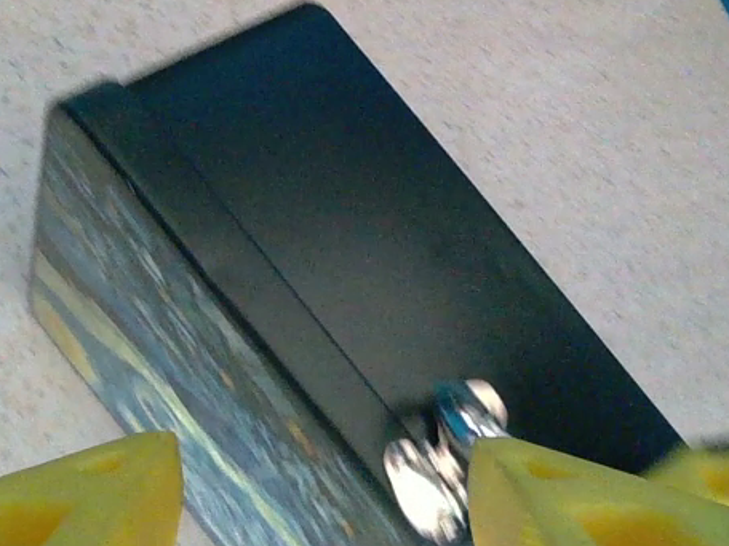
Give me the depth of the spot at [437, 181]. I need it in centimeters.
17.4 centimeters
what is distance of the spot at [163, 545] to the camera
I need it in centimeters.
8.6 centimeters
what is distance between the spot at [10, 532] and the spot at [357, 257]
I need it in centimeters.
9.9 centimeters
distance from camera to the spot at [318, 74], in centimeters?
16.8 centimeters
